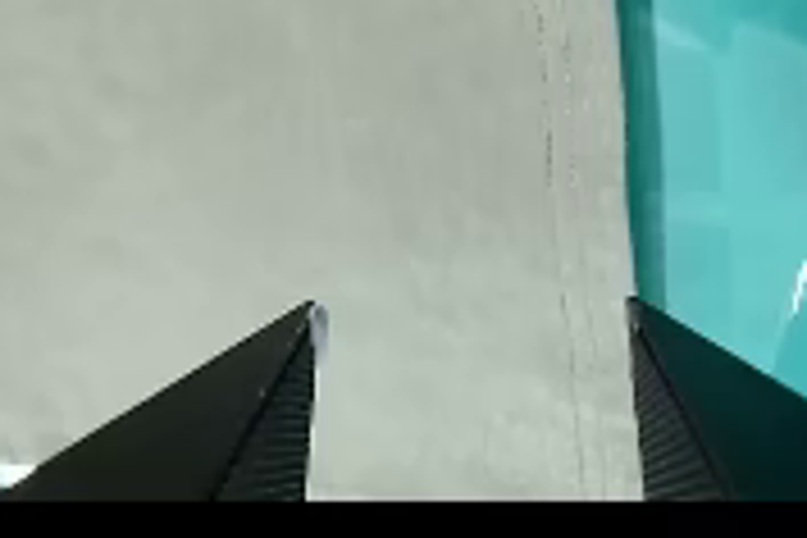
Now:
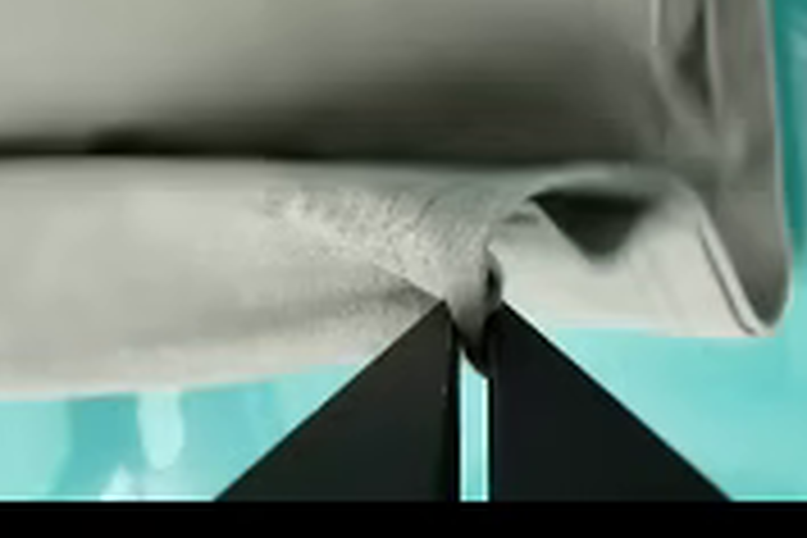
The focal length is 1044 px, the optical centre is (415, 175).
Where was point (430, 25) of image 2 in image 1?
out of view
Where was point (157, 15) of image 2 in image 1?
out of view
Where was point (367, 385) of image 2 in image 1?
on the gripper
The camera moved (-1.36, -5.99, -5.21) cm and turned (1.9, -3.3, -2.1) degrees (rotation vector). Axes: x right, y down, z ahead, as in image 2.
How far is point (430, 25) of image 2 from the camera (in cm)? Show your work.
In image 1: out of view, so can't triangulate
Depth ≈ 23.4 cm
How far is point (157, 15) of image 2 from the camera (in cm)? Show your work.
In image 1: out of view, so can't triangulate
Depth ≈ 25.3 cm
